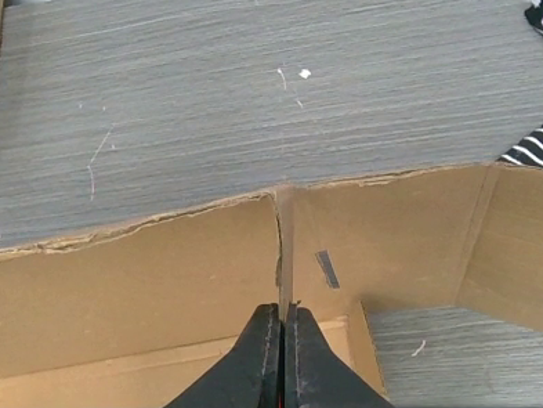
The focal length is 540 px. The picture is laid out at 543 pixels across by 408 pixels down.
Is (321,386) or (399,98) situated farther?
(399,98)

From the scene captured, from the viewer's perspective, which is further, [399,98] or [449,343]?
[399,98]

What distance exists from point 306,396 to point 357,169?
0.984ft

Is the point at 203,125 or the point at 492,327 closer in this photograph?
the point at 492,327

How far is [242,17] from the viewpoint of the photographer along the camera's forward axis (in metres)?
0.434

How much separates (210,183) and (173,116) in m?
0.064

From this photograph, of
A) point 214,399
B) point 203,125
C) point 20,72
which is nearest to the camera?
point 214,399

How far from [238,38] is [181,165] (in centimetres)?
11.0

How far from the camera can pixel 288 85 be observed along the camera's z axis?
15.97 inches

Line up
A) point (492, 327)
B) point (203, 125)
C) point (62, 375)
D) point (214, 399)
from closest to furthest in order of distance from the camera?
1. point (214, 399)
2. point (492, 327)
3. point (62, 375)
4. point (203, 125)

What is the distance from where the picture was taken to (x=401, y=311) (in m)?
0.333

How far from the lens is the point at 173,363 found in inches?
13.82

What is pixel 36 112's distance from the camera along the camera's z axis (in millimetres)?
446

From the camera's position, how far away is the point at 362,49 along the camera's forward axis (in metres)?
0.403

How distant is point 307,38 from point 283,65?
0.092 feet

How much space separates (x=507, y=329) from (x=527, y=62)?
18.4cm

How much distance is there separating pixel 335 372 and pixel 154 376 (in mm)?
286

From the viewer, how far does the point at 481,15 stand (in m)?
0.392

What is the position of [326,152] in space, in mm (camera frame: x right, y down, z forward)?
(39, -35, 381)

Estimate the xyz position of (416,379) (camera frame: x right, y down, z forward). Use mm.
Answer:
(88, 106, 317)

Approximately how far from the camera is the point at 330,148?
1.251ft

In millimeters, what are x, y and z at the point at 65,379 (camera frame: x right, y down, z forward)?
(-140, 120, 364)

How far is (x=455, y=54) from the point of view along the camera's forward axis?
15.20 inches
